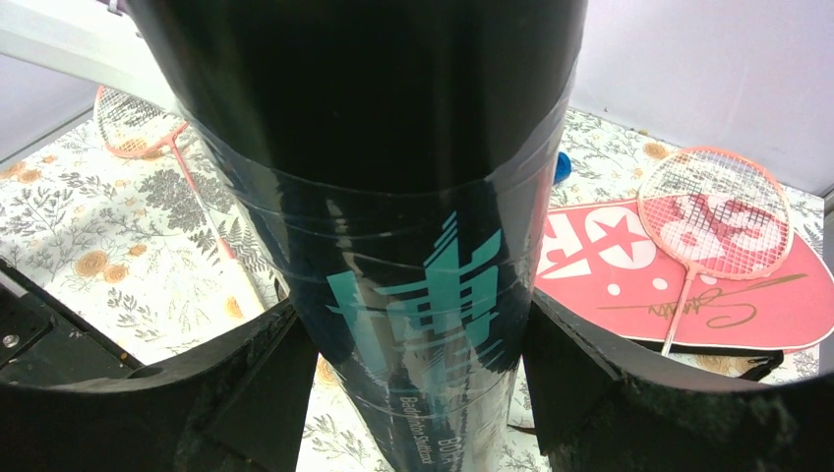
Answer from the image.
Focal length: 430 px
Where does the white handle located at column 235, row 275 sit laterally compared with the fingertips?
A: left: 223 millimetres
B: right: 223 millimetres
A
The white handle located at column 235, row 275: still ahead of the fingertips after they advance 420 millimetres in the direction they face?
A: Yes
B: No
B
